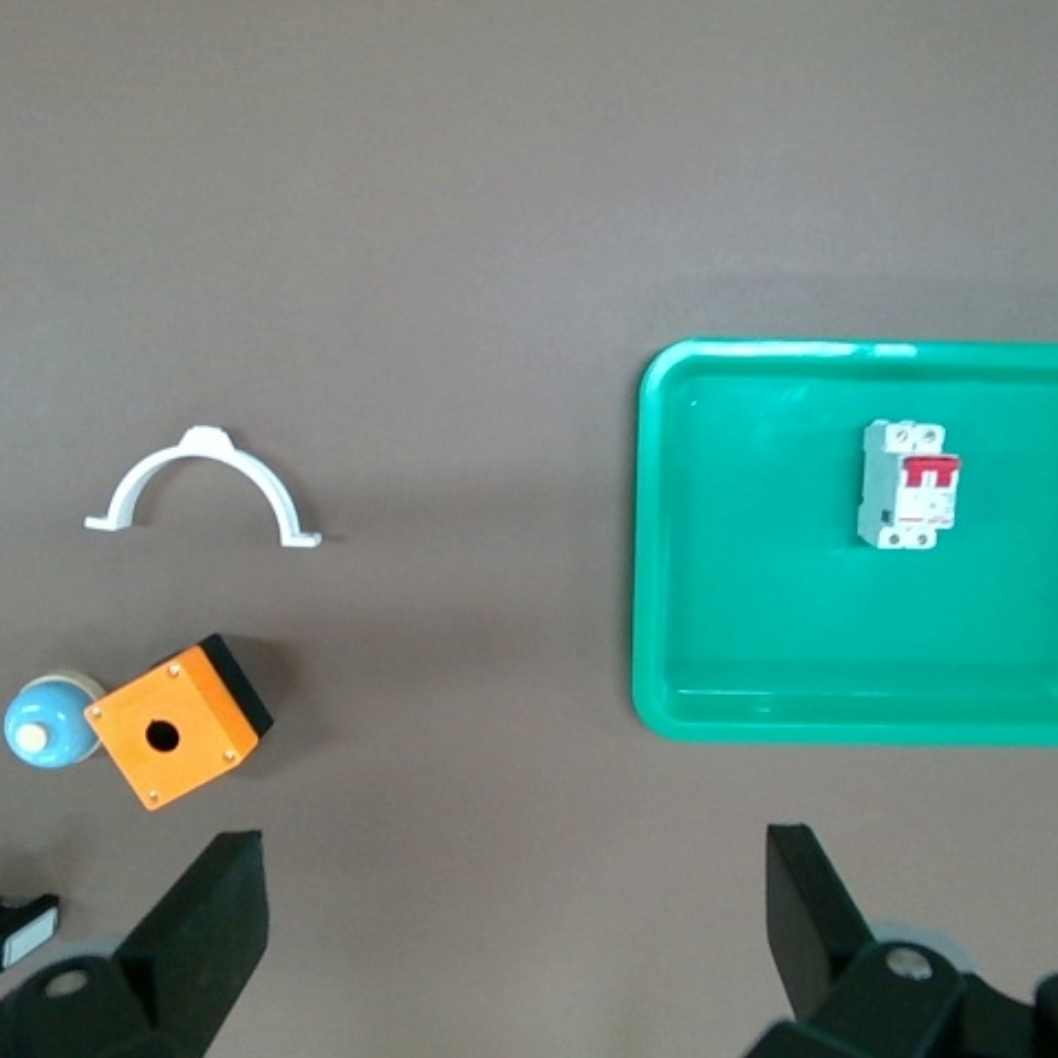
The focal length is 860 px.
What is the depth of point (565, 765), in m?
0.60
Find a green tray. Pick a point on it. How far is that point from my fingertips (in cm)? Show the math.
Where the fingertips would meet: pixel (515, 843), depth ≈ 16.4 cm
Green tray: pixel (783, 629), depth ≈ 58.3 cm
Forward = object depth − fingertip depth = 58.3 − 16.4 = 41.9 cm
Right of the fingertips ≈ 15.6 cm
Down from the fingertips ≈ 0.6 cm
Distance = √(forward² + right² + down²) = √(41.9² + 15.6² + 0.6²) = 44.7 cm
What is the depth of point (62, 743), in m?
0.56
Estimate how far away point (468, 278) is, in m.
0.55
